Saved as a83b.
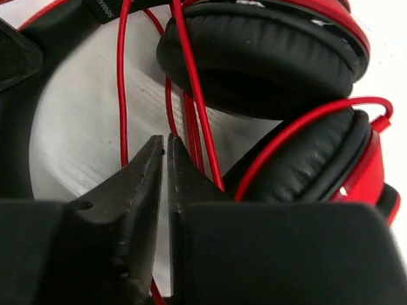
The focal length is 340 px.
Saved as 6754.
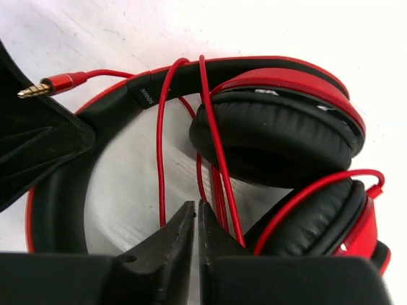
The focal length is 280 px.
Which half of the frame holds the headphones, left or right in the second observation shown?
right
